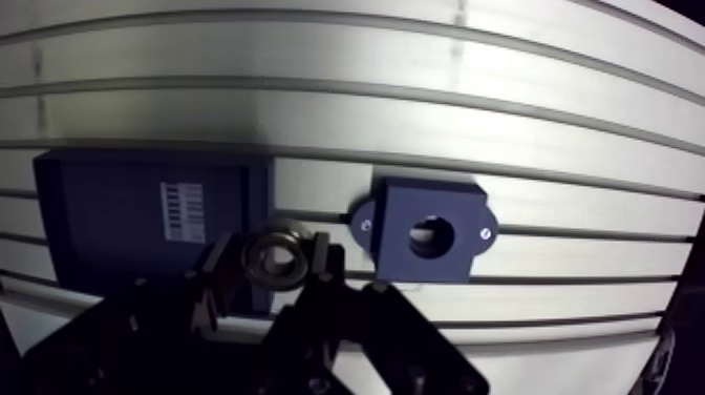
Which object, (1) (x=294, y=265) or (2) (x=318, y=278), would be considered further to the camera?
(1) (x=294, y=265)

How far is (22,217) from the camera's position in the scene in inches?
12.11

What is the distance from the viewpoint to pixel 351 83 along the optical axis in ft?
0.917

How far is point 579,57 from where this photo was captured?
0.270 metres

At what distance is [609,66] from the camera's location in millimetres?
272

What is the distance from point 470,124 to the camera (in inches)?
11.27

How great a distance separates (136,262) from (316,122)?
19.9cm

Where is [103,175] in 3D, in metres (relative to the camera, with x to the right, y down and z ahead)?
(-0.203, -0.027, 0.289)

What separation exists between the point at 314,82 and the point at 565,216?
0.239 meters

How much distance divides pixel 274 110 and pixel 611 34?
0.281 metres

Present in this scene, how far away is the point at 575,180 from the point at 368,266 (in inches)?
7.68

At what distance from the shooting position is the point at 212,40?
26.0cm

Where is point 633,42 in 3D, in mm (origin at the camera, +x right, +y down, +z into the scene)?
(243, -141, 258)

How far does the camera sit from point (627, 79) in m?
0.272

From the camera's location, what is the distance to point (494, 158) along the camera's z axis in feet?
0.971

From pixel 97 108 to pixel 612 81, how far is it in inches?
16.78

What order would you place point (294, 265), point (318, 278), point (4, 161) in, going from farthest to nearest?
point (4, 161), point (294, 265), point (318, 278)

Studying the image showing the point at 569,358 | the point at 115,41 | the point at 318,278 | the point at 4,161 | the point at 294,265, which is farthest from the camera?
the point at 569,358

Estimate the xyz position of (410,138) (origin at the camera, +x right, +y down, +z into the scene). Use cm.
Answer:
(4.6, -5.1, 29.0)

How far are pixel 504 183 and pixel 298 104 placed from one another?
17.0 centimetres

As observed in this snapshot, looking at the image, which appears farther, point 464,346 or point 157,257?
point 464,346

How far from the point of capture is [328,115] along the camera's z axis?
28.3 centimetres

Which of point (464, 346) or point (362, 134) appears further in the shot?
point (464, 346)
